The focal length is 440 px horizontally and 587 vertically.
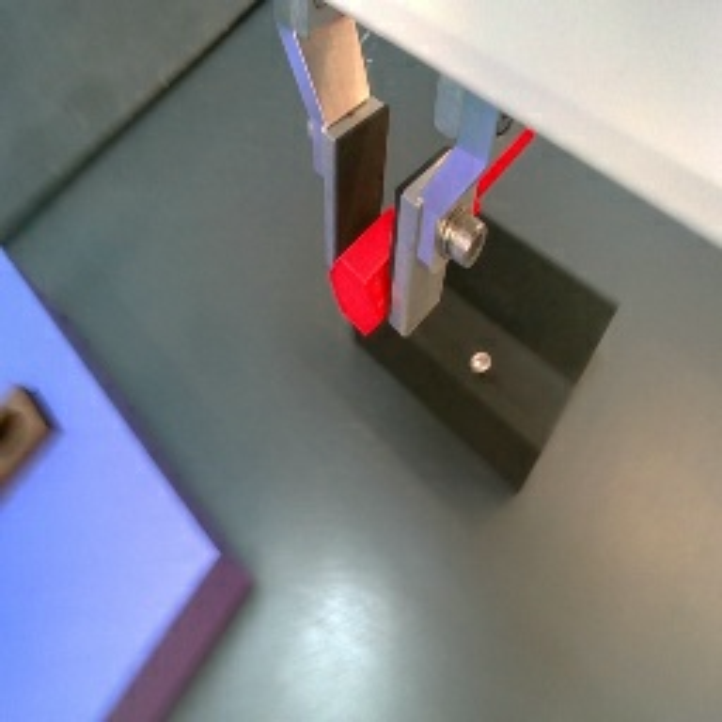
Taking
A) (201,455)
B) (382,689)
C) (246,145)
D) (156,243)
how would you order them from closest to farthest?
(382,689), (201,455), (156,243), (246,145)

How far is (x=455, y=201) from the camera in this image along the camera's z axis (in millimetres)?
108

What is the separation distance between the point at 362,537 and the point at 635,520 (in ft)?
0.466

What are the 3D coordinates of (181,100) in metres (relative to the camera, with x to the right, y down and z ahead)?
(-0.156, -0.181, 0.400)

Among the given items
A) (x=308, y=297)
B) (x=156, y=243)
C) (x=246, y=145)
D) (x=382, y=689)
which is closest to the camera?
(x=382, y=689)

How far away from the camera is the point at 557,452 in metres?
0.244

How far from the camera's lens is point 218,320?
0.995ft

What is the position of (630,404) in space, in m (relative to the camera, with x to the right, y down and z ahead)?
(0.158, 0.017, 0.249)

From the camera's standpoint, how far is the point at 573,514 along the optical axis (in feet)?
0.758

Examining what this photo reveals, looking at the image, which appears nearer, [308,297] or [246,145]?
[308,297]

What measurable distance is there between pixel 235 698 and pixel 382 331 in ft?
0.522

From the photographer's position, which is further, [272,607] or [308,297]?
[308,297]

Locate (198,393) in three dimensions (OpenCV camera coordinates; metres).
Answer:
(-0.099, 0.014, 0.284)

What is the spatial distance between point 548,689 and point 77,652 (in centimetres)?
20.8

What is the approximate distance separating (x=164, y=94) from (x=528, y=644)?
434mm

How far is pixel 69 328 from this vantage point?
0.296 metres

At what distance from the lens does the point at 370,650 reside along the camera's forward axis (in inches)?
8.59

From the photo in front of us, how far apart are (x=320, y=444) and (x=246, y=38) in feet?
1.076

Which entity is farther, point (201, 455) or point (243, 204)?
point (243, 204)

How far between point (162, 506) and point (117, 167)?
272 mm

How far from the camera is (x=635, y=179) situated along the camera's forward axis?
6.2 centimetres

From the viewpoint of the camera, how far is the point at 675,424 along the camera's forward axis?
0.794 ft

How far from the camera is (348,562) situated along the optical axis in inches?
9.24
